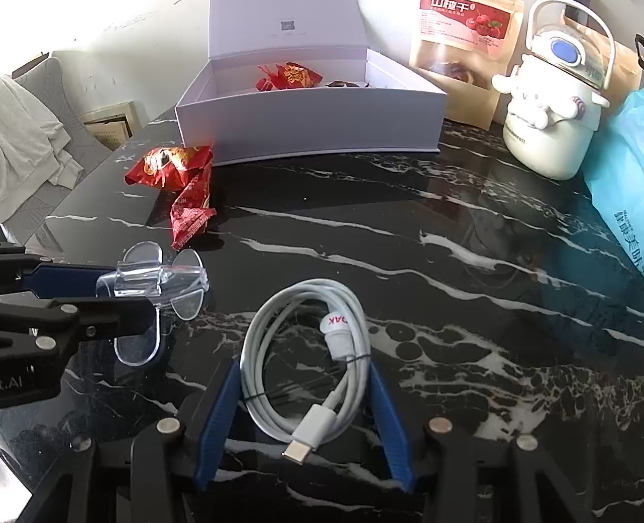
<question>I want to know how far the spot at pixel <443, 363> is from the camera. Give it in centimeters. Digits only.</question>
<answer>13.0</answer>
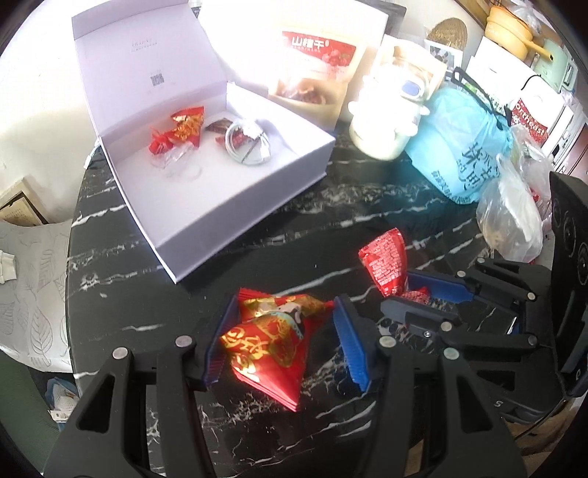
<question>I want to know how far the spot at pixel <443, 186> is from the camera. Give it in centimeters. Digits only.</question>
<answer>31.1</answer>
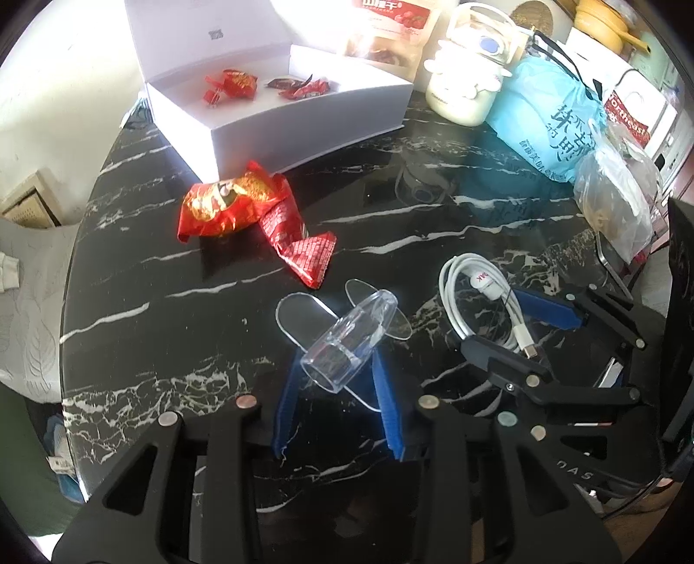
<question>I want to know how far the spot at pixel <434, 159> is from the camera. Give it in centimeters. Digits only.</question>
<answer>24.1</answer>
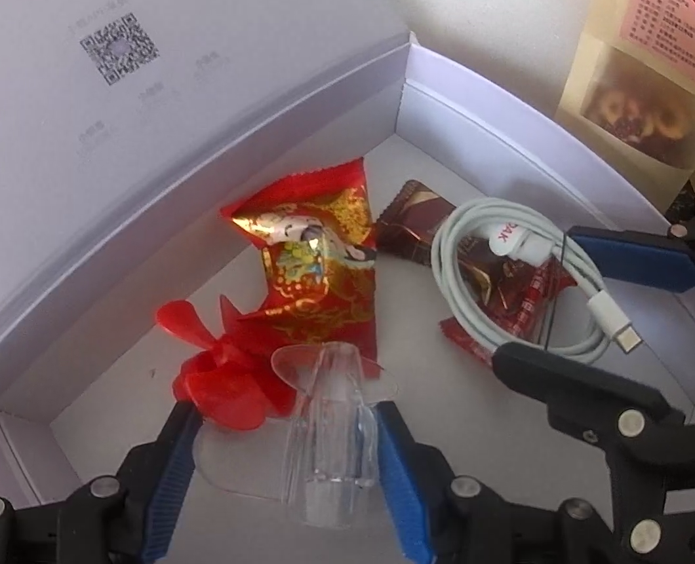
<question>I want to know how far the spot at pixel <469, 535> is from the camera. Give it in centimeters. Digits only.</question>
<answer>6.3</answer>
